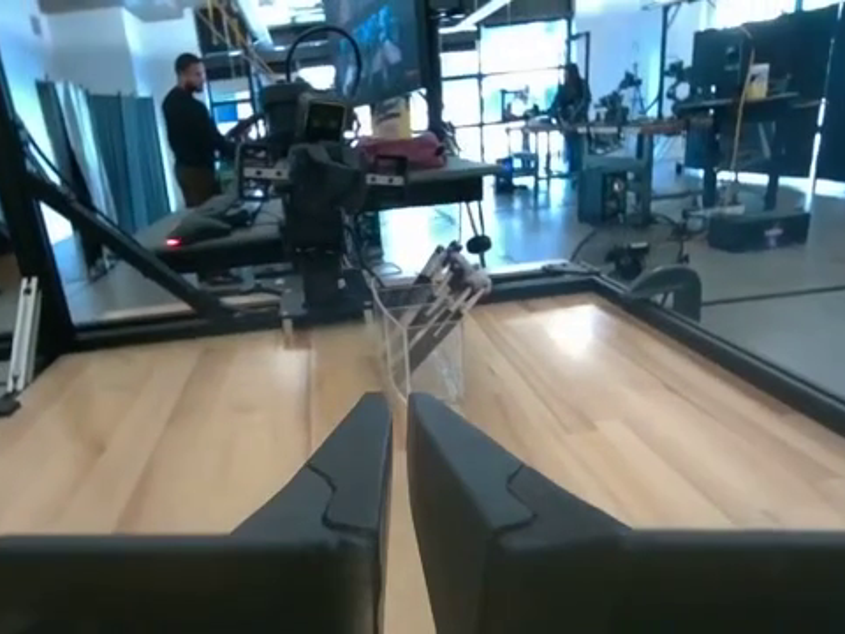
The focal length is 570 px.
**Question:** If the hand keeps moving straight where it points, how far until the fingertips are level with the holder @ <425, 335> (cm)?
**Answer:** Around 38.4 centimetres to go.

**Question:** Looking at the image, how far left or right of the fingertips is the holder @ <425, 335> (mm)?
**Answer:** Roughly 61 millimetres to the right for the holder @ <425, 335>.

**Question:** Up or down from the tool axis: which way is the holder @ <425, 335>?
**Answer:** In the end effector's frame, the vertical direction toward the holder @ <425, 335> is down.

